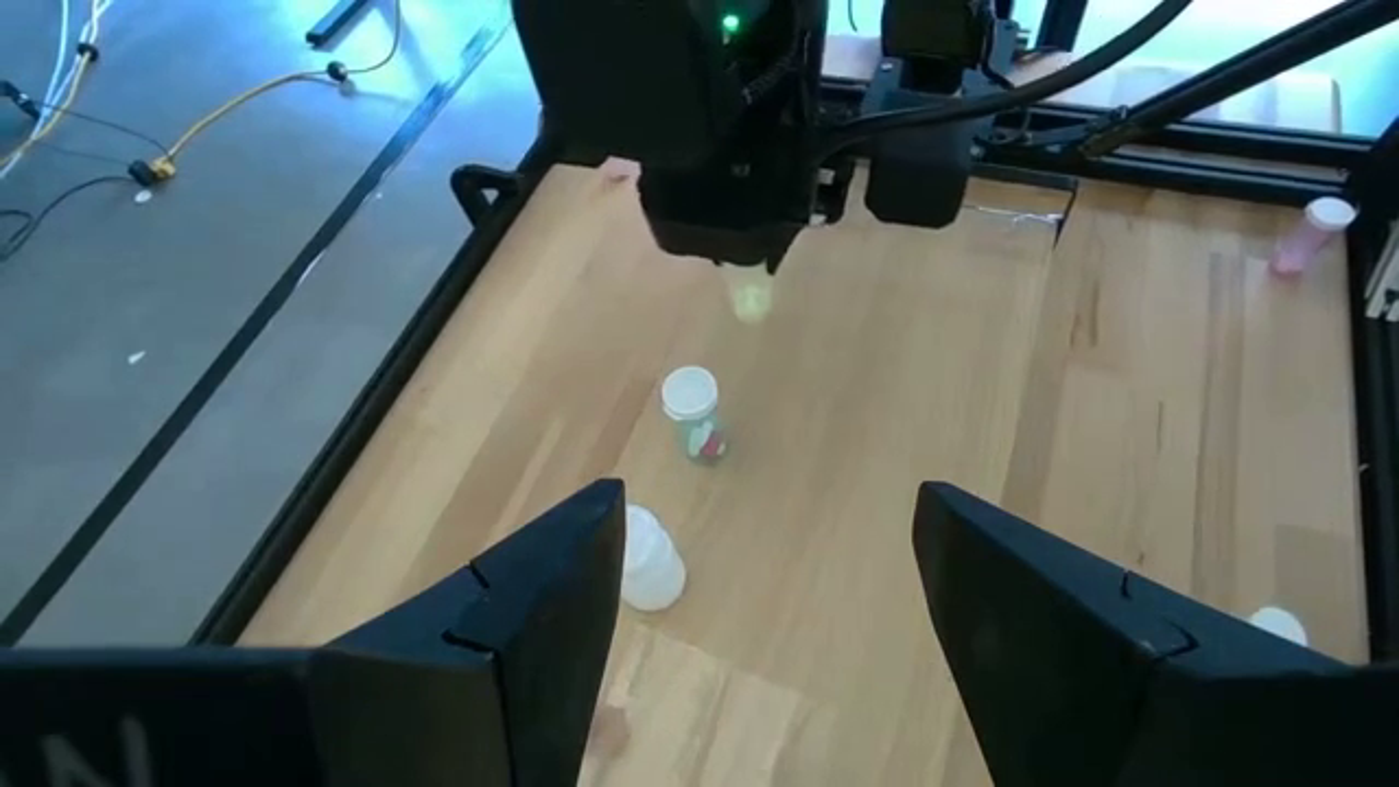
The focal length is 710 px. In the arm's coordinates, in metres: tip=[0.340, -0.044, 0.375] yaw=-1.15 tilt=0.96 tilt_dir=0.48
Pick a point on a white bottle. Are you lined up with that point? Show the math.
White bottle: pixel (652, 567)
Where the gripper would land if it went straight down: (782, 755)
Offset right in the picture ~ -0.051 m
Offset up in the picture ~ 0.067 m
Picture right, in the arm's axes = (cos(yaw), sin(yaw)) = (cos(-1.15), sin(-1.15)) = (0.408, -0.913)
Picture up, in the arm's axes = (-sin(yaw), cos(yaw)) = (0.913, 0.408)
Move = offset right * picture right + offset up * picture up = -0.051 * (0.408, -0.913) + 0.067 * (0.913, 0.408) = (0.040, 0.074) m
New position = tip + move = (0.340, -0.044) + (0.040, 0.074) = (0.380, 0.030) m
Length of the move = sqrt(0.040**2 + 0.074**2) = 0.084 m
Lined up (within 0.02 m)? 0.084 >= 0.02, so no
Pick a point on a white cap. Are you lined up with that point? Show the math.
White cap: pixel (691, 385)
Where the gripper would land if it went straight down: (782, 755)
Offset right in the picture ~ -0.032 m
Offset up in the picture ~ 0.148 m
Picture right, in the arm's axes = (cos(yaw), sin(yaw)) = (cos(-1.15), sin(-1.15)) = (0.408, -0.913)
Picture up, in the arm's axes = (-sin(yaw), cos(yaw)) = (0.913, 0.408)
Move = offset right * picture right + offset up * picture up = -0.032 * (0.408, -0.913) + 0.148 * (0.913, 0.408) = (0.122, 0.090) m
New position = tip + move = (0.340, -0.044) + (0.122, 0.090) = (0.462, 0.046) m
Length of the move = sqrt(0.122**2 + 0.090**2) = 0.152 m
Lined up (within 0.02 m)? 0.152 >= 0.02, so no
